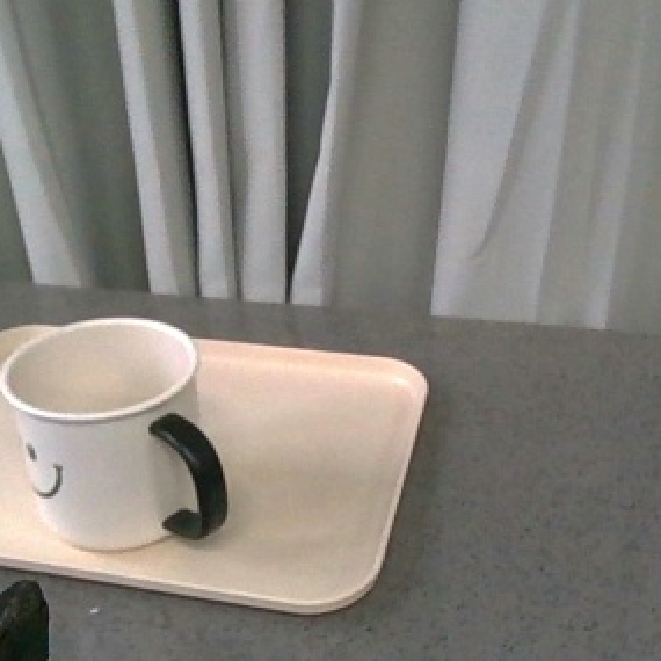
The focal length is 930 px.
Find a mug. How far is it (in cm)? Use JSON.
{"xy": [126, 474], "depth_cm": 43.2}
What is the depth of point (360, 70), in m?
0.59
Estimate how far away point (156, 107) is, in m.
0.64
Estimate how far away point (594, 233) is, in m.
0.62
